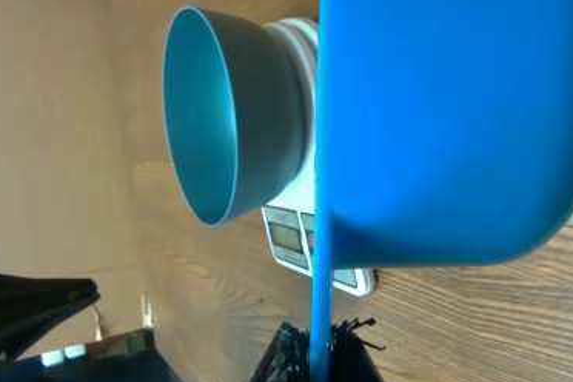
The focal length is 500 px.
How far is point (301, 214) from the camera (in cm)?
43.0
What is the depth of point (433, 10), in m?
0.081
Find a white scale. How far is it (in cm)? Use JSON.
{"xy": [288, 213], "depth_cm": 44.8}
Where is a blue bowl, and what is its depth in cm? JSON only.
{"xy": [233, 96], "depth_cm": 30.9}
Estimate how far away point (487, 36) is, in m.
0.081
